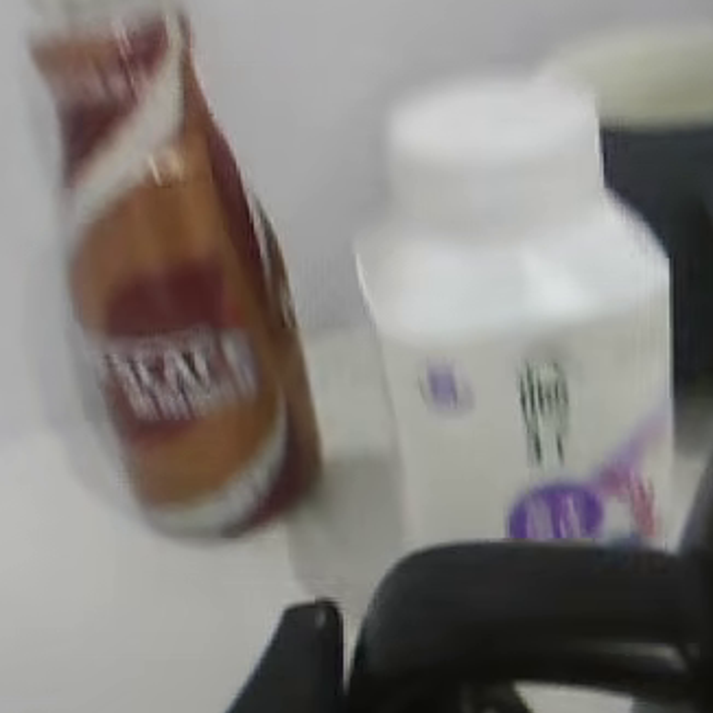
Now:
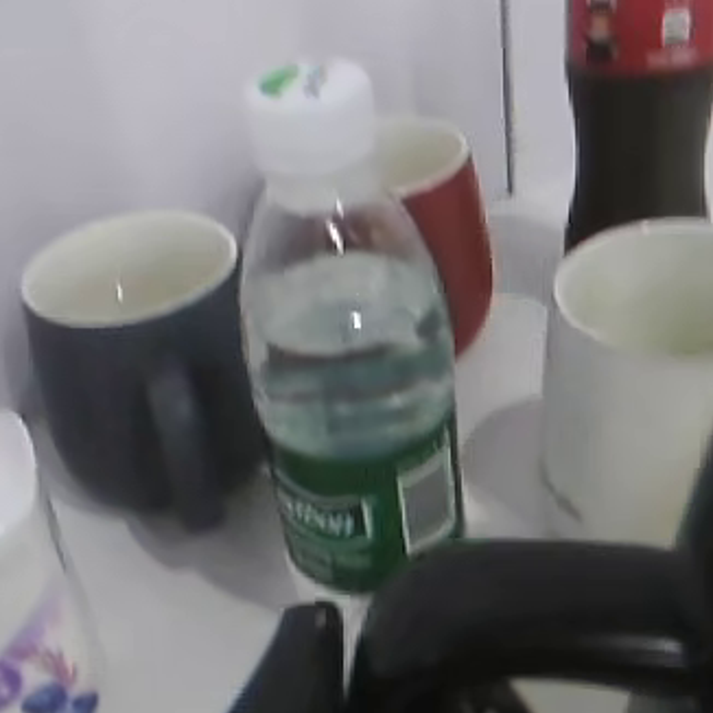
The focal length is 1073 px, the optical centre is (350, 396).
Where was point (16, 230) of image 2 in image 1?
[494, 52]
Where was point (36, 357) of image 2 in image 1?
hidden
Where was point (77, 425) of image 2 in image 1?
hidden
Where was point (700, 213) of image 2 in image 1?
out of view
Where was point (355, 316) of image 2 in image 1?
out of view
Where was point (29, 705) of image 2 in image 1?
hidden
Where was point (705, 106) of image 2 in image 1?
out of view
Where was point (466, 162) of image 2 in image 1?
out of view
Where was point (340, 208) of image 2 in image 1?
out of view
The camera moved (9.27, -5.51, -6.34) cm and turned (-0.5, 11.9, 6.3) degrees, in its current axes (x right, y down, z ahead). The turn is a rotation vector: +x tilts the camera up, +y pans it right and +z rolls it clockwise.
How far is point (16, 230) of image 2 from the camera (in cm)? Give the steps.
Match in image 1: (494, 52)
Lens distortion: small
Corrected for the turn = (494, 52) rotated by (0.5, -11.9, -6.3) degrees = (232, 41)
Disparity in x = 232 - 16 = 216 px
Pixels from centre = 232 - 350 = -118 px
Depth = (focal length * move right - pixels from centre * move ahead) / disparity = (1073 * 9.27 - (-118) * (-6.34)) / 216 = (9946.71 - 748.12) / 216 = 9198.59 / 216 = 42.6 cm
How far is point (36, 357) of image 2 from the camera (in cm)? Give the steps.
Match in image 1: hidden, so can't triangulate
Estimated depth ~ 37.5 cm
